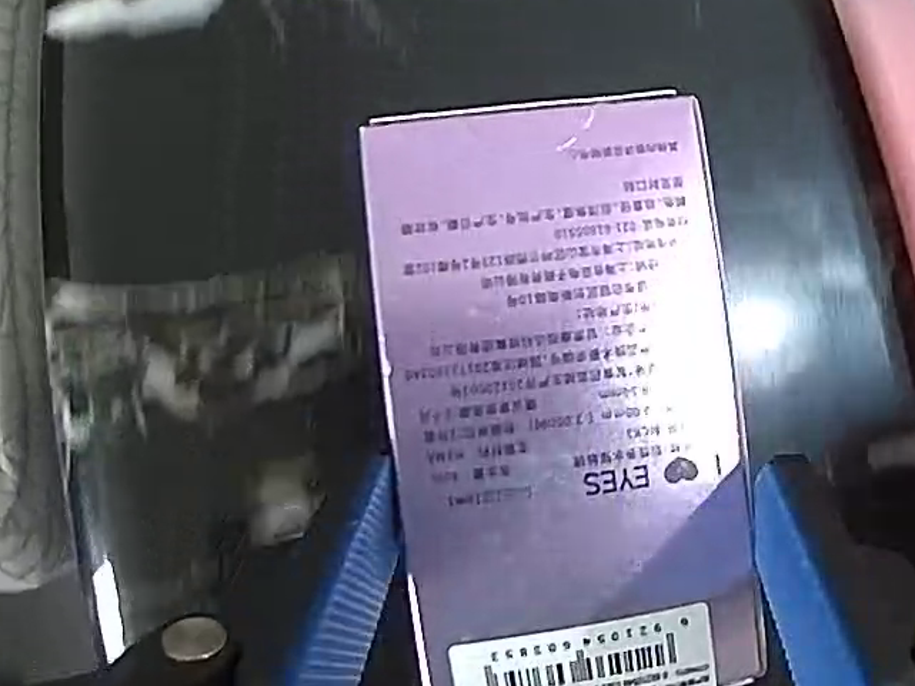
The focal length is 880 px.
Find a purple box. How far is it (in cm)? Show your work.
Location: (551, 315)
Endpoints: (391, 430), (734, 388)
Size in the image = √((734 − 391)² + (430 − 388)²) = 346 px
Real size ≈ 4.7 cm
Distance from the camera = focal length × real size ÷ size in the image = 880 × 4.7 ÷ 346 = 12.0 cm
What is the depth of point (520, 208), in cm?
12.0
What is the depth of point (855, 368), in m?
0.14
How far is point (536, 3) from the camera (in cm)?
14.5
